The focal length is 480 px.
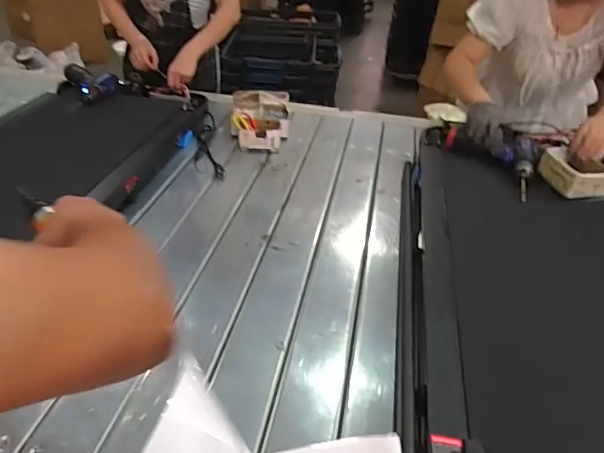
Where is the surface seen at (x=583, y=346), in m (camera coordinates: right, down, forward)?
(0.507, 0.218, 0.906)

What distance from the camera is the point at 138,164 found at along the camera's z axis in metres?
1.141

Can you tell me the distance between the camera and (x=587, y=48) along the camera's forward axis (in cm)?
139.1

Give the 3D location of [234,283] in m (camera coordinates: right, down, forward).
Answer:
(-0.130, 0.110, 0.901)

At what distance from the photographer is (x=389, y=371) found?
0.788 meters

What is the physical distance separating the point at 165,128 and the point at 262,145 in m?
0.281

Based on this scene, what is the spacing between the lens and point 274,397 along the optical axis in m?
0.713

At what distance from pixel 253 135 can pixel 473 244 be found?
66.0 centimetres

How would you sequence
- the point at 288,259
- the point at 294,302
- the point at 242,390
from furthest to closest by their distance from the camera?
1. the point at 288,259
2. the point at 294,302
3. the point at 242,390

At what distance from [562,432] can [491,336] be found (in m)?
0.224

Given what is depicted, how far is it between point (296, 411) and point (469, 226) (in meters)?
0.674

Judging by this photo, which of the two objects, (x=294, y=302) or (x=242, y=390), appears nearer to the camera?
(x=242, y=390)

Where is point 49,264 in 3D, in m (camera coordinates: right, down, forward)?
(-0.131, 0.020, 0.237)

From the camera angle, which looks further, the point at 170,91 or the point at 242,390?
the point at 170,91

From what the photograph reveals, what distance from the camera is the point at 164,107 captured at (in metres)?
1.592

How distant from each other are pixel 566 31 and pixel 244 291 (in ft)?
3.934

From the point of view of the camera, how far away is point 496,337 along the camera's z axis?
1055mm

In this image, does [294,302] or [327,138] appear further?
[327,138]

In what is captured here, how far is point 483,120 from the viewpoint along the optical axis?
48.58 inches

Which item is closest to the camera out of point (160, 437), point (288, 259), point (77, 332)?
point (160, 437)

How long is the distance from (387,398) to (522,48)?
1.158 meters

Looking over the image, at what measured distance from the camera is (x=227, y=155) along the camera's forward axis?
1.377m

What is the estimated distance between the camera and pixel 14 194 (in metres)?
1.319
